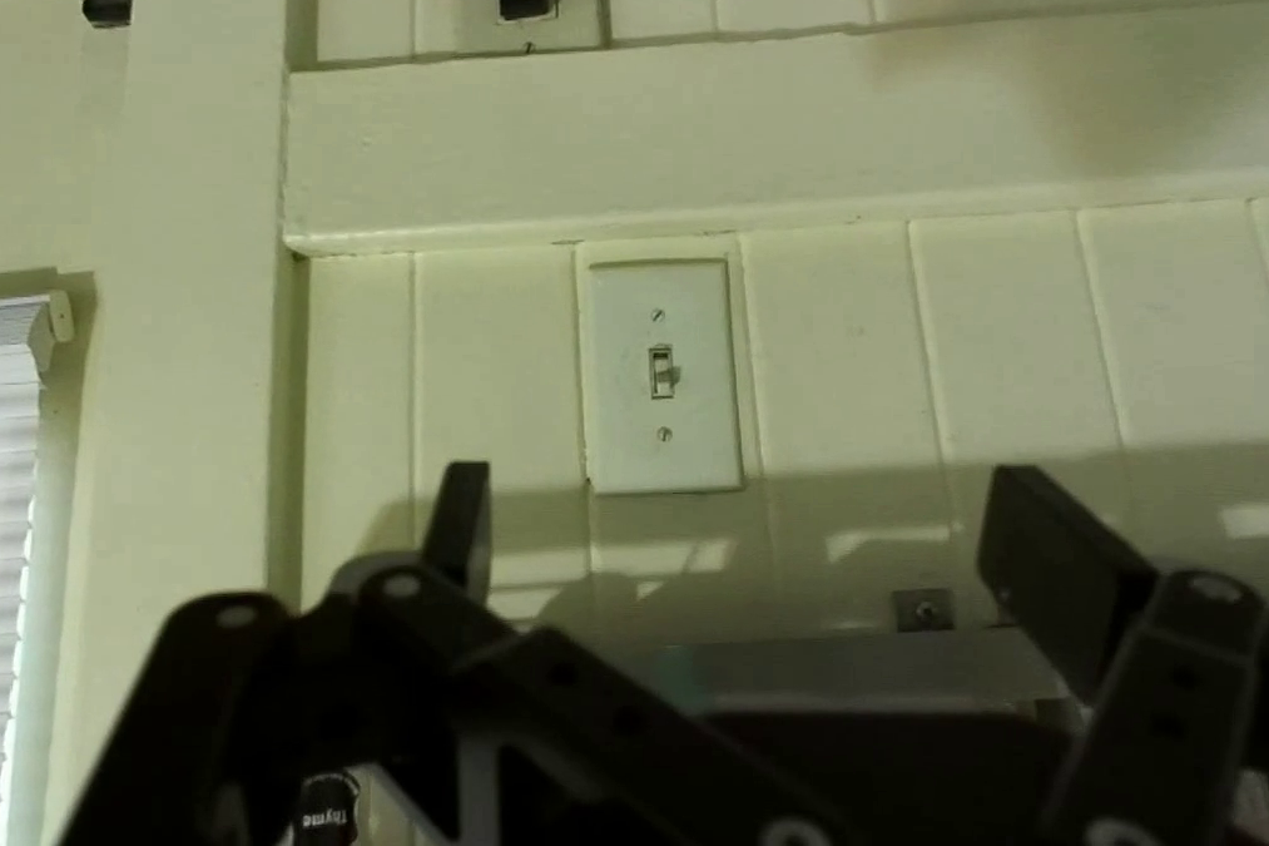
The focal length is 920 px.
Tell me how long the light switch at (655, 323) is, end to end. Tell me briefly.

11.6 cm end to end.

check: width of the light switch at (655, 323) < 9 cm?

Yes

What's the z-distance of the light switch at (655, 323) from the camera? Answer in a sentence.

It's about 45.3 cm away.

